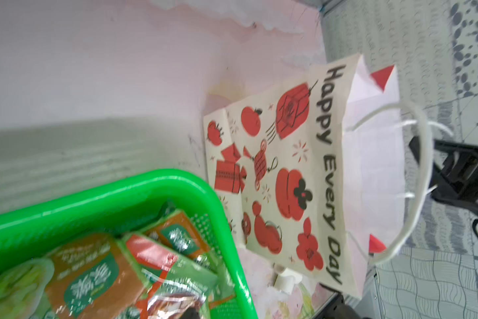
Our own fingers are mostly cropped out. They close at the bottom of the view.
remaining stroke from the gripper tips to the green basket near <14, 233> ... 3.2 inches
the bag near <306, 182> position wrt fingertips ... 1.4 inches right, then 0.0 inches up, then 5.1 inches forward
